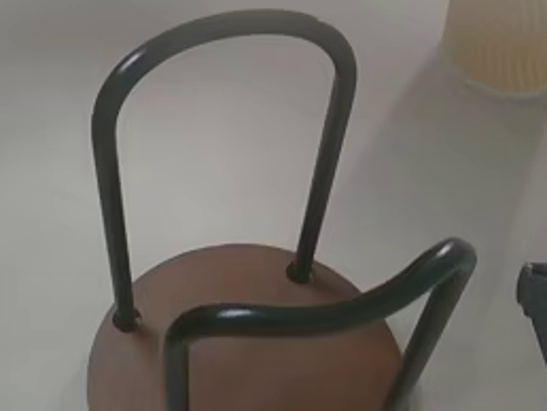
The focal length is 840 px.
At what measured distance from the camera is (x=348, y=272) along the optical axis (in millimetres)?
300

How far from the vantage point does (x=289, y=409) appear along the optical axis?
10.48 inches

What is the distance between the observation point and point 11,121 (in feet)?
1.098

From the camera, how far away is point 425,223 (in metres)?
0.318

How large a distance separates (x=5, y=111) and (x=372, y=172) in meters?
0.151

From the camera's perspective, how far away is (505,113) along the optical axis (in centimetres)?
35.5

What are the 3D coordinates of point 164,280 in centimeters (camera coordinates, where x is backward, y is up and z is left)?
(-29.0, -2.6, 3.8)

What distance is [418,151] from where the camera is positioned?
0.339m

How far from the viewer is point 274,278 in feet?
0.964

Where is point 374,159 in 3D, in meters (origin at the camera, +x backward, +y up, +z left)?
(-0.334, 0.018, -0.038)

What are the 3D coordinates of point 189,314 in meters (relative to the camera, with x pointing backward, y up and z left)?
(-0.163, -0.021, 0.017)

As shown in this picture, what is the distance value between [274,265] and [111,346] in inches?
2.51

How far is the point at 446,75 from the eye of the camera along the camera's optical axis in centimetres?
36.6

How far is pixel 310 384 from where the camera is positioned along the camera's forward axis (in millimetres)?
271
